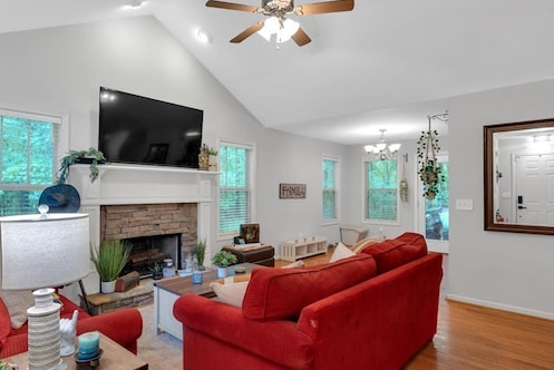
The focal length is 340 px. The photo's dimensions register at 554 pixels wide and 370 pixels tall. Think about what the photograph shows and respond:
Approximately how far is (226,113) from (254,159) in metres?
0.97

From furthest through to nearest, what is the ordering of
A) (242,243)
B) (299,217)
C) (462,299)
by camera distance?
(299,217) → (242,243) → (462,299)

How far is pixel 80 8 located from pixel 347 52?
2.87 meters

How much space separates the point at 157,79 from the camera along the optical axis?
4.68 meters

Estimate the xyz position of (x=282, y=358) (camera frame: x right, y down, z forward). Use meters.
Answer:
(0.02, 0.80, 1.53)

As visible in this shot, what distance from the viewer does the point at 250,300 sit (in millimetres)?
1646

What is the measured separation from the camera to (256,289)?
163 cm

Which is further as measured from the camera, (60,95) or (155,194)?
(155,194)

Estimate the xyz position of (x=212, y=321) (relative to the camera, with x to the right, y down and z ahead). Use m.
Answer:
(-0.36, 0.75, 1.82)

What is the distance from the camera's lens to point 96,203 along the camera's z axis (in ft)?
12.5

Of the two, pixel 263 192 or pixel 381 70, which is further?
pixel 263 192

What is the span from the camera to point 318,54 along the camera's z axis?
4.36m

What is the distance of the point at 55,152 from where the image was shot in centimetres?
366

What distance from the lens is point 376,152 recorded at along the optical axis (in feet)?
22.3

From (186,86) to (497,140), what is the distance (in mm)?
4044

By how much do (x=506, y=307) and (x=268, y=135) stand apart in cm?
433

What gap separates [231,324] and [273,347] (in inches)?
11.0

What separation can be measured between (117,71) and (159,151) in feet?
3.58

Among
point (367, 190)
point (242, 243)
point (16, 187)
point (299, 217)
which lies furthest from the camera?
point (367, 190)

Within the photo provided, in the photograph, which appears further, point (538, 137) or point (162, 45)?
point (162, 45)

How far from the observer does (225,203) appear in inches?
225

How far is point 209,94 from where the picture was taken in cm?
538

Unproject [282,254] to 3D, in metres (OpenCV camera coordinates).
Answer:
(0.09, 1.35, 6.54)
